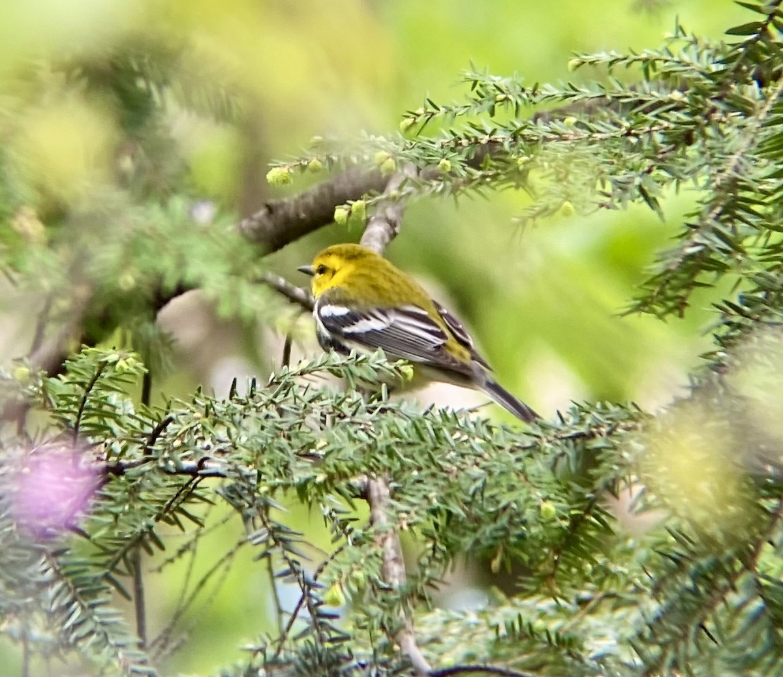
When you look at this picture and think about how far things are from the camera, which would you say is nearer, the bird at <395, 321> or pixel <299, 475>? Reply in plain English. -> Pixel <299, 475>, it seems.
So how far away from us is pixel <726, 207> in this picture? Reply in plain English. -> About 332 millimeters from the camera.
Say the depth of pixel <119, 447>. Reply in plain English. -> Depth: 329 millimeters.
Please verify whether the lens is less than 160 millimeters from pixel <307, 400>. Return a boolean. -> false
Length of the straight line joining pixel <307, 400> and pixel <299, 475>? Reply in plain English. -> Just about 17 millimeters.
